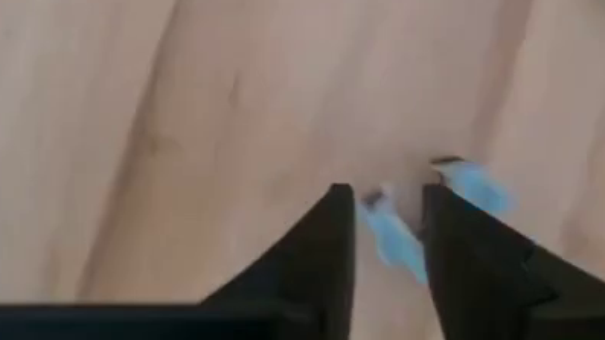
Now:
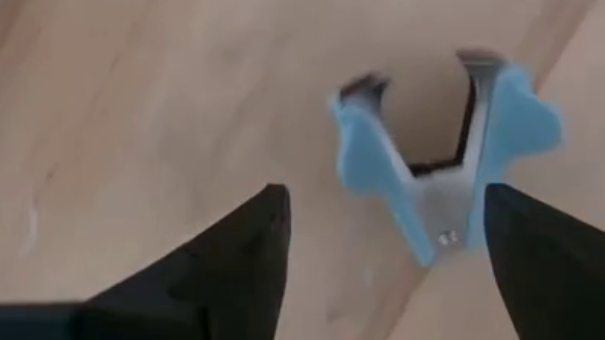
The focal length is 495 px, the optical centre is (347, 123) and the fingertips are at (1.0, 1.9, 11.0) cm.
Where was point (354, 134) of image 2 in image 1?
[384, 229]
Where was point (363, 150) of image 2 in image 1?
[390, 237]
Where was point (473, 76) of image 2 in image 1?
[440, 172]
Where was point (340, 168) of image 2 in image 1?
[379, 252]
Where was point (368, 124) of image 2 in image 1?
[391, 219]
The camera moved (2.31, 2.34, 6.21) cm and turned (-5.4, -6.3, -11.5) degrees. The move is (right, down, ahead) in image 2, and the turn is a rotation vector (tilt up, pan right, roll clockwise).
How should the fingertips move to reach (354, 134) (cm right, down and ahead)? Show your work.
In image 1: (384, 229)
Lens distortion: small
Corrected for the turn = (384, 229) rotated by (5.4, 6.3, 11.5) degrees = (421, 193)
Disparity in x = 421 - 354 = 67 px
Pixels from centre = 421 - 347 = 74 px
Depth = (focal length × move right - pixels from centre × move ahead) / disparity = (495 × 2.31 - 74 × 6.21) / 67 = (1143.45 - 459.54) / 67 = 683.91 / 67 = 10.2 cm
Right of the camera = (x - centre x) × depth / focal length = (354 - 347) × 10.2 / 495 = 0.1 cm
Down from the camera = (y - centre y) × depth / focal length = (134 - 123) × 10.2 / 495 = 0.2 cm
From the fingertips = (right, down, depth) - fingertips = (0.1, 0.2, 10.2) - (1.0, 1.9, 11.0) = (-0.9, -1.7, -0.8) cm
Between the fingers? no
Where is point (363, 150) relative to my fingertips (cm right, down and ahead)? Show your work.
In image 1: (390, 237)
Lens distortion: small
Corrected for the turn = (390, 237) rotated by (5.4, 6.3, 11.5) degrees = (425, 202)
Disparity in x = 425 - 363 = 62 px
Pixels from centre = 425 - 347 = 78 px
Depth = (focal length × move right - pixels from centre × move ahead) / disparity = (495 × 2.31 - 78 × 6.21) / 62 = (1143.45 - 484.38) / 62 = 659.07 / 62 = 10.6 cm
Right of the camera = (x - centre x) × depth / focal length = (363 - 347) × 10.6 / 495 = 0.3 cm
Down from the camera = (y - centre y) × depth / focal length = (150 - 123) × 10.6 / 495 = 0.6 cm
From the fingertips = (right, down, depth) - fingertips = (0.3, 0.6, 10.6) - (1.0, 1.9, 11.0) = (-0.7, -1.3, -0.4) cm
Between the fingers? maybe
